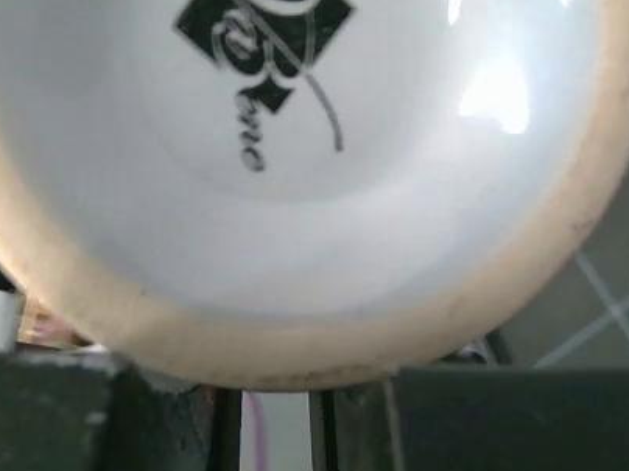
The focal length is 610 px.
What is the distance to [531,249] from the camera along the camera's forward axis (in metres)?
0.08

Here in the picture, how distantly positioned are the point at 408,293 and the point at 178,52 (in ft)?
0.15

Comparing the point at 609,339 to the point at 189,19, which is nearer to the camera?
the point at 189,19

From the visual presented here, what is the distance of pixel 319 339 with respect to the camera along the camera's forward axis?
3.02 inches

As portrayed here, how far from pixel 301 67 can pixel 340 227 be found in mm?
23

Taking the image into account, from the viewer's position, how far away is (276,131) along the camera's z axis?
3.34 inches

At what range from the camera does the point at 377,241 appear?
0.09 metres

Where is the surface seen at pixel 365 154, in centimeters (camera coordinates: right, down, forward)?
(0.7, -1.2, 8.8)

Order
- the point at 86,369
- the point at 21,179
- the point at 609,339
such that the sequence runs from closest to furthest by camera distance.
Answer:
the point at 86,369
the point at 21,179
the point at 609,339

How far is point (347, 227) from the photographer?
3.40 inches

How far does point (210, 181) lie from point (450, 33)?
0.133 feet

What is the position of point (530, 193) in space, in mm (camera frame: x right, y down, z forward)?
(30, -6, 85)

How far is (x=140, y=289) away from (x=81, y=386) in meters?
0.04

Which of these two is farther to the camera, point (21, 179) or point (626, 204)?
point (626, 204)

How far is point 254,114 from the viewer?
0.08 meters

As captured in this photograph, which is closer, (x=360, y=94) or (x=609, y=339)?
(x=360, y=94)

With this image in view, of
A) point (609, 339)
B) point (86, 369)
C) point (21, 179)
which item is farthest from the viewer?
point (609, 339)

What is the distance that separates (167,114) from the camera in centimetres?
8.3

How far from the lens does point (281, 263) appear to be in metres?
0.08

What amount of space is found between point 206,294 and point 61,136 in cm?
2.8

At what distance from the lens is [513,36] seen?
3.34 inches

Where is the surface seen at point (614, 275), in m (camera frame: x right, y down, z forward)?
(0.174, 0.023, 0.363)
